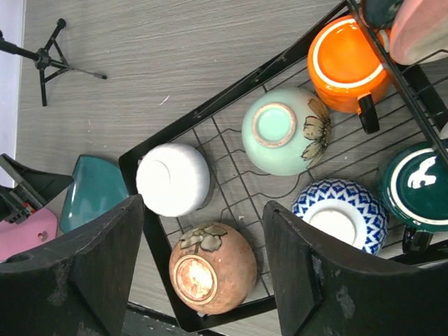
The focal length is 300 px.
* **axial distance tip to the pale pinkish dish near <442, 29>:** 6 inches
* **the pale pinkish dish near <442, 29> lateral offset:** right: 7 inches
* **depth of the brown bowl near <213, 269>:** 15 inches
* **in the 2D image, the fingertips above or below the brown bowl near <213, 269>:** above
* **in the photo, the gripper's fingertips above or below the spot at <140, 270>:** above
